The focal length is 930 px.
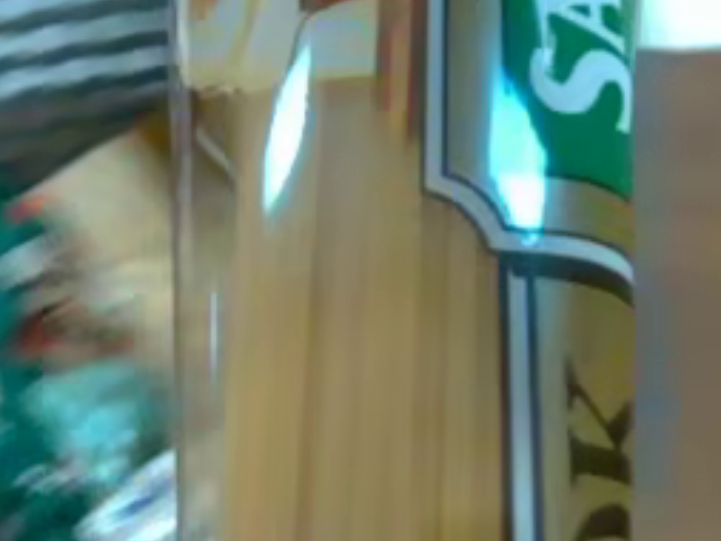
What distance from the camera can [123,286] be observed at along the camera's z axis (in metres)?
0.446

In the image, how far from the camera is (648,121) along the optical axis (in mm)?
554

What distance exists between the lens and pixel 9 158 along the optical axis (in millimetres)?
543

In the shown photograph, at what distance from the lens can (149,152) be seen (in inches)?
17.84

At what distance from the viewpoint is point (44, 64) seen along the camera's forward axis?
18.51 inches

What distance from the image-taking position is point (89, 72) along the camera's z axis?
473 mm

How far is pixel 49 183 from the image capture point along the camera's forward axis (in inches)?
18.36

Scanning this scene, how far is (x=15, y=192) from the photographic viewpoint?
54.7cm

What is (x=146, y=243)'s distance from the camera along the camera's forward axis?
17.21 inches
